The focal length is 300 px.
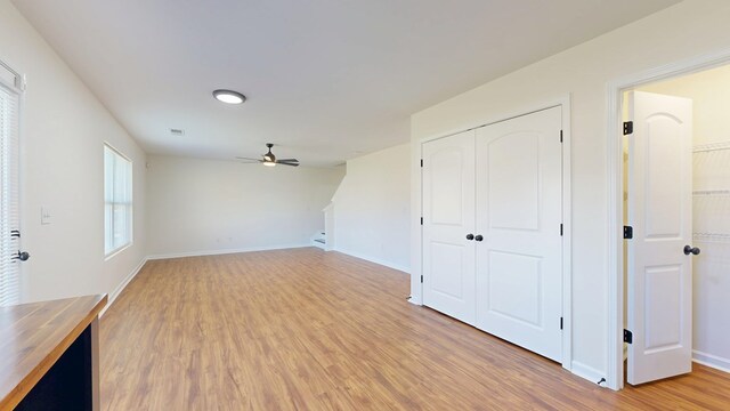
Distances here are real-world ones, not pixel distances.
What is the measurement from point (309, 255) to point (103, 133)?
4.76 metres

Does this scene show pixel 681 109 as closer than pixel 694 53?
No

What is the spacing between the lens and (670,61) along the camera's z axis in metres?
1.82

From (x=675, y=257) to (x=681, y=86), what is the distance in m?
1.46

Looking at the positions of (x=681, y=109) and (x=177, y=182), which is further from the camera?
(x=177, y=182)

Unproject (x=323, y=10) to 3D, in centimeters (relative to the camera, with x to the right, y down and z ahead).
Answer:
(-25, -116, 181)

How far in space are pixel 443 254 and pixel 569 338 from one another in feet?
4.63

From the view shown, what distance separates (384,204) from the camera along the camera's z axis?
6273mm

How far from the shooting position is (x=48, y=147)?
2232 millimetres

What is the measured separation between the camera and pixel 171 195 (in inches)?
284

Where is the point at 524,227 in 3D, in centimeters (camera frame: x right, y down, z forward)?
(138, 19, 263)

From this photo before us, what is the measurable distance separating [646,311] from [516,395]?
1.12 metres

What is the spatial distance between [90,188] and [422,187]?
141 inches

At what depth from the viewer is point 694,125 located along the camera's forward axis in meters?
2.52

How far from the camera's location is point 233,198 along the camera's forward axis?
7.90 m

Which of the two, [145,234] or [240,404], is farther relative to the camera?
[145,234]

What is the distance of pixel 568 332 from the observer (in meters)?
2.31

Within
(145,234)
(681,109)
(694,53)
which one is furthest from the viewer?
(145,234)

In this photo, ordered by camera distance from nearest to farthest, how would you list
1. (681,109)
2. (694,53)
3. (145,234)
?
(694,53) → (681,109) → (145,234)

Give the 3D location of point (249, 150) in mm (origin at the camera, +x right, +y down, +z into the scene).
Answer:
(-2374, -1134, 6234)

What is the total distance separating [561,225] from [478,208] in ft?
2.57

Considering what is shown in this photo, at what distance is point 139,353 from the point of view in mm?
2561

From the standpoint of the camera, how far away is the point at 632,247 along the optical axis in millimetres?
2113
